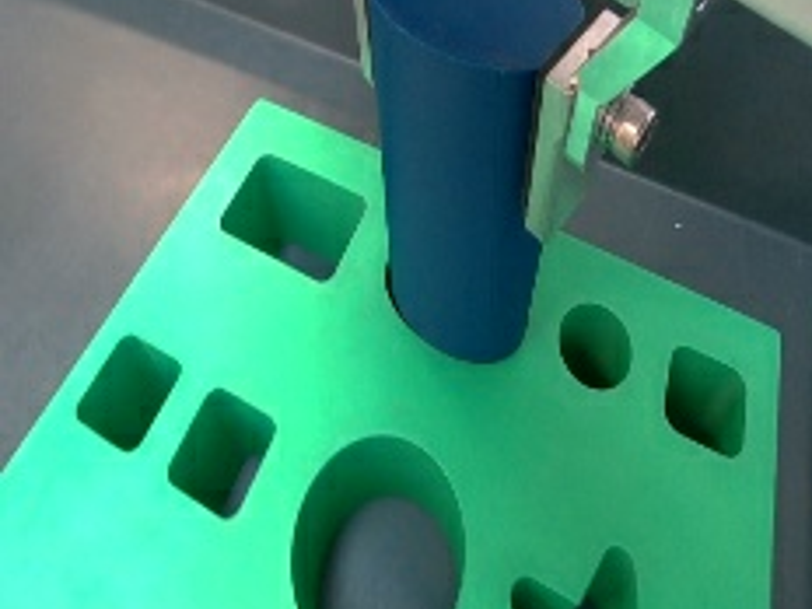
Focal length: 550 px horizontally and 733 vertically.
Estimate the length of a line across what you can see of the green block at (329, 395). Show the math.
Physical span ≈ 24.6 cm
Edge pixels: (57, 395), (775, 395)
Span in pixels = 775 − 57 = 718 px
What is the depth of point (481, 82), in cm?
11.9
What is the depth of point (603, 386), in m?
0.222
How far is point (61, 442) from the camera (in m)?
0.176
